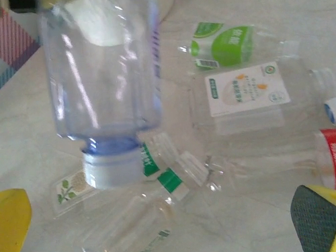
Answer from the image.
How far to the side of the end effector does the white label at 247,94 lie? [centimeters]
right by 10.3
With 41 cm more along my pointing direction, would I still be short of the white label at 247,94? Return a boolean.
false
